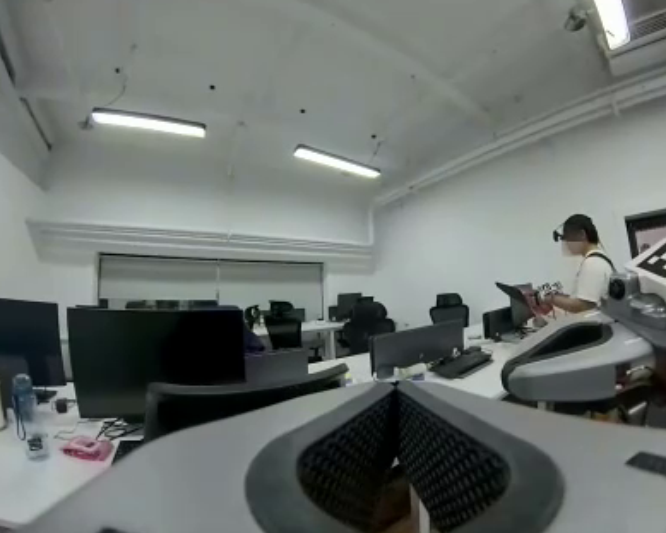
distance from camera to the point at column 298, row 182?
Somewhere near 4.53 m.

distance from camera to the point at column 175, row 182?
Somewhere near 3.71 m.

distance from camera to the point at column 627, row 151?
Somewhere near 1.39 m.

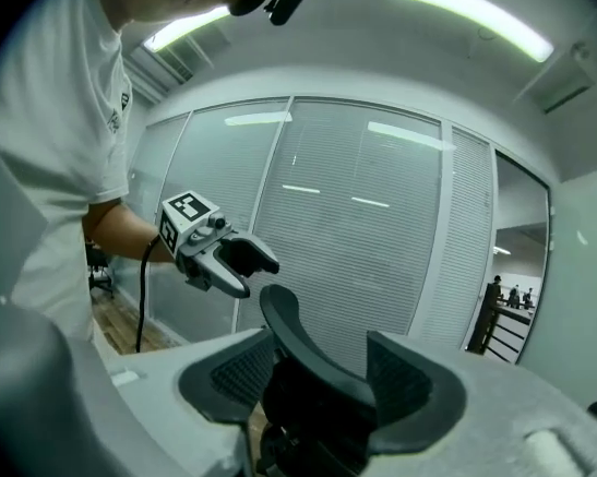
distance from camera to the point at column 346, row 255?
Somewhere near 1.01 m.

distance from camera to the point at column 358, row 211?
Somewhere near 1.01 m.

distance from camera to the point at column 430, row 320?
Somewhere near 0.81 m.

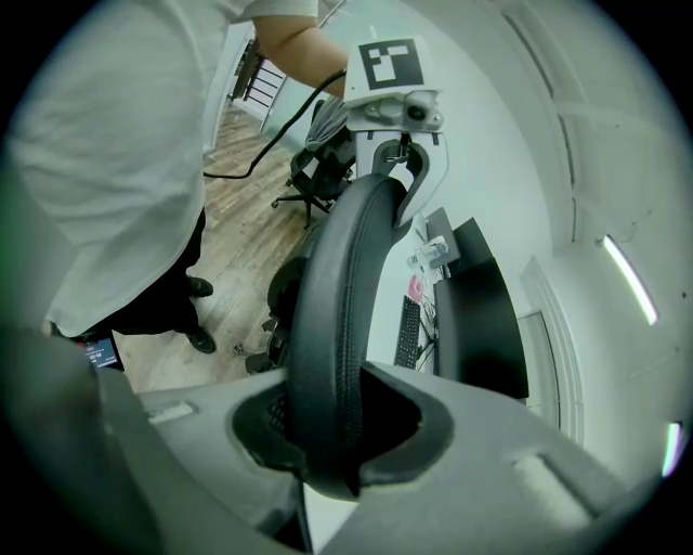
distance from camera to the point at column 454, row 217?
Somewhere near 2.34 m.

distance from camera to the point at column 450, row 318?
Somewhere near 0.74 m.

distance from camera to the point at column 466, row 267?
Somewhere near 1.15 m.

